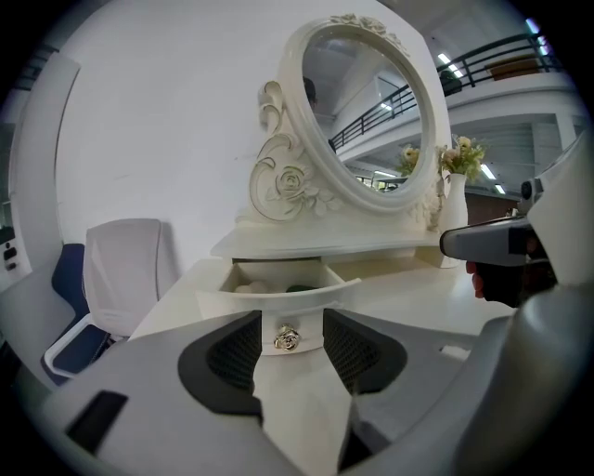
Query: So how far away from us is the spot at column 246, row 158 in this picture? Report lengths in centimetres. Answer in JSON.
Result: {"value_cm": 28.9}
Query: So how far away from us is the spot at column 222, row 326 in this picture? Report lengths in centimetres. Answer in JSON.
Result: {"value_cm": 7.1}
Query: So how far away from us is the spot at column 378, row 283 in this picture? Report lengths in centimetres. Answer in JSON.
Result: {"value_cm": 26.4}
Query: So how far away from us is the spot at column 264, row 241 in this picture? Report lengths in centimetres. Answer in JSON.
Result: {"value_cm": 21.5}
